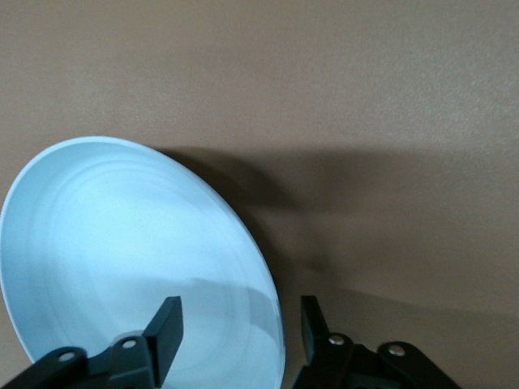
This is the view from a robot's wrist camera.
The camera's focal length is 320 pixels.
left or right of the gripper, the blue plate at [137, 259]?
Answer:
Left
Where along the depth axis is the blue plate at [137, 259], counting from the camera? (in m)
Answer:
0.203 meters
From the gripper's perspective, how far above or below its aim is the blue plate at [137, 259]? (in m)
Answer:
0.014 meters up
